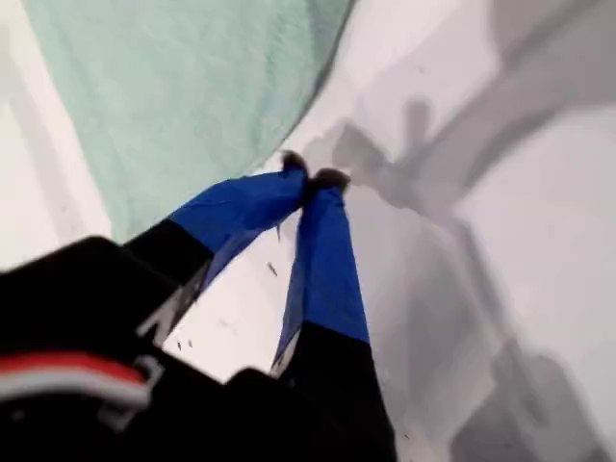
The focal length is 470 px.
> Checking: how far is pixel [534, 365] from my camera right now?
16.2 cm.
